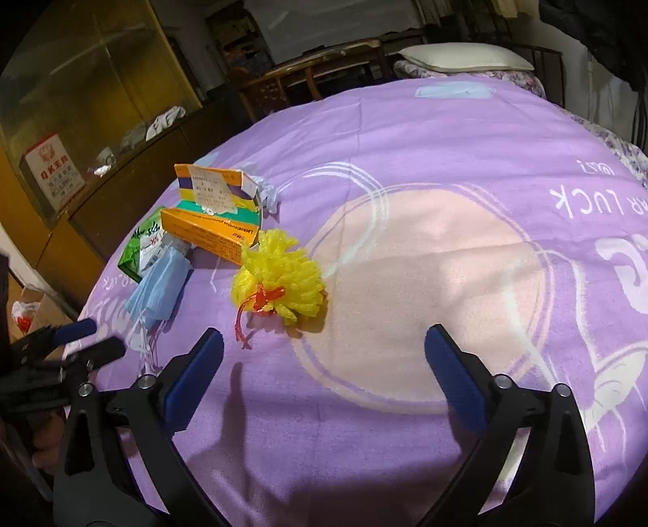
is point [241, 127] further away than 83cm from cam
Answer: yes
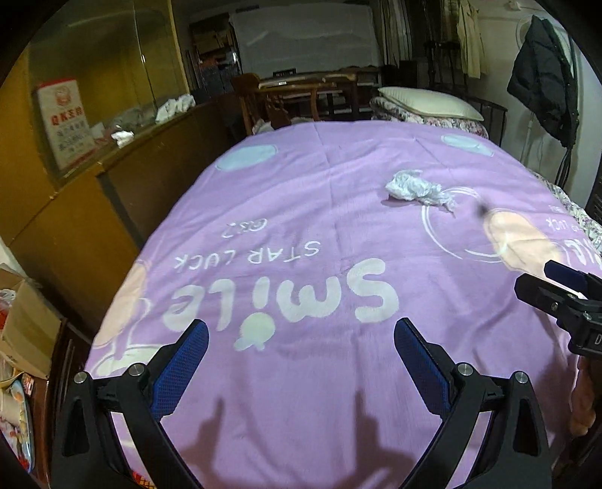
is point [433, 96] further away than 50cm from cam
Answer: yes
